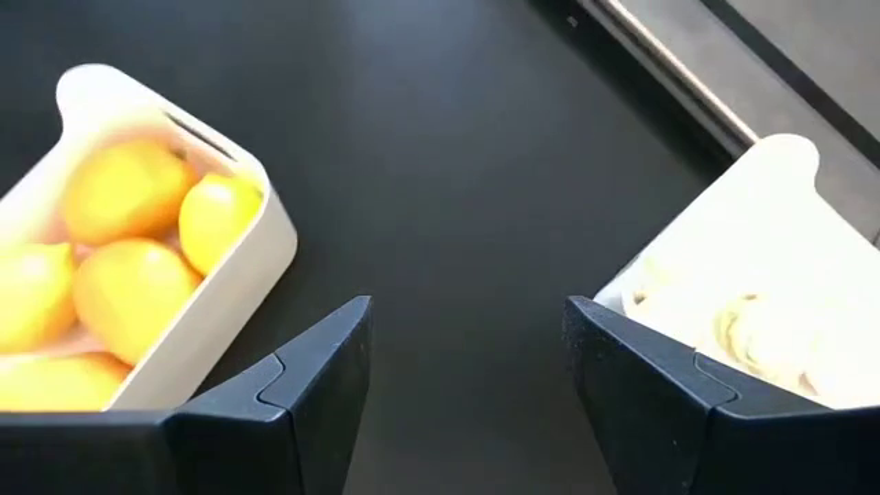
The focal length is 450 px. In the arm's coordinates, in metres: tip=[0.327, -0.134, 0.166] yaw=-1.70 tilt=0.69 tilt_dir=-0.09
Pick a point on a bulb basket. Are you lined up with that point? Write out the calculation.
Bulb basket: pixel (770, 261)
Where the gripper would land if lowered vertically: (465, 370)
Offset right in the picture ≈ 0.174 m
Offset up in the picture ≈ 0.057 m
Picture right, in the arm's axes = (cos(yaw), sin(yaw)) = (cos(-1.70), sin(-1.70)) = (-0.129, -0.992)
Picture up, in the arm's axes = (-sin(yaw), cos(yaw)) = (0.992, -0.129)
Move = offset right × picture right + offset up × picture up = 0.174 × (-0.129, -0.992) + 0.057 × (0.992, -0.129) = (0.034, -0.180) m
New position = tip + move = (0.327, -0.134) + (0.034, -0.180) = (0.361, -0.314) m
Length of the move = √(0.034² + (-0.180)²) = 0.183 m
Lined up (within 0.02 m)? 0.183 ≥ 0.02, so no
